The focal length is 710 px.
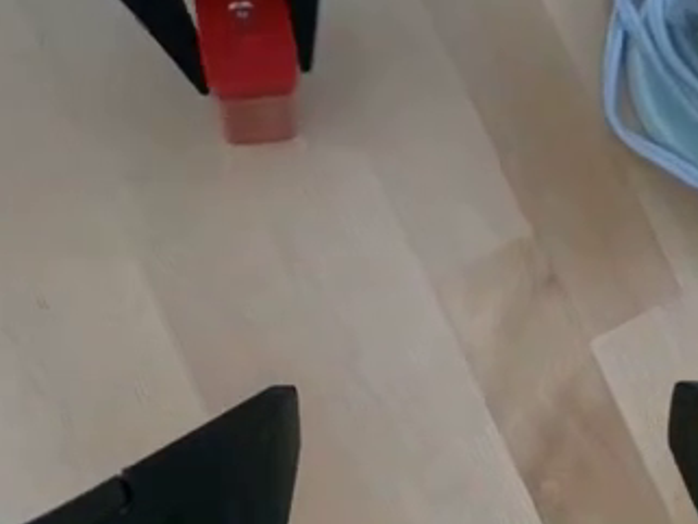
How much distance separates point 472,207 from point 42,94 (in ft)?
0.531

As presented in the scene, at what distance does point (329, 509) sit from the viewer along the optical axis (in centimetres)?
25.0

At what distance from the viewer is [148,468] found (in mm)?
78

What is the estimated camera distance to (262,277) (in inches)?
10.35

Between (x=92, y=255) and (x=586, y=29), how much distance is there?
21.4cm

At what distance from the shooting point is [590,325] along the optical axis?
10.59 inches

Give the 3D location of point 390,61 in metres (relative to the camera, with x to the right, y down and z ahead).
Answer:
(0.017, -0.078, 0.281)

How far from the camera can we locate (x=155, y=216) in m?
0.264

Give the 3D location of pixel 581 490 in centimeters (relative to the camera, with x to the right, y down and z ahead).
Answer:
(8.9, 8.8, 25.7)

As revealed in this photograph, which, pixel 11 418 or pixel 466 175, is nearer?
pixel 11 418

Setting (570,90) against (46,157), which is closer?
(46,157)

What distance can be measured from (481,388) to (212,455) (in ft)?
0.637

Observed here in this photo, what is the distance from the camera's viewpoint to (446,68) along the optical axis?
282mm

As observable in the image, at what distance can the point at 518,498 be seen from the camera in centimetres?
25.5

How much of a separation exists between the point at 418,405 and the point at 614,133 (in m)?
0.138

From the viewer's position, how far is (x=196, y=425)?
0.826 feet

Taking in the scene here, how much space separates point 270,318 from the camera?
0.854ft

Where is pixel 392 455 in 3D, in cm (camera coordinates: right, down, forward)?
(1.7, 7.1, 25.5)

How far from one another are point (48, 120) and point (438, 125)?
0.142m

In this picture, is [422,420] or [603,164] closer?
[422,420]
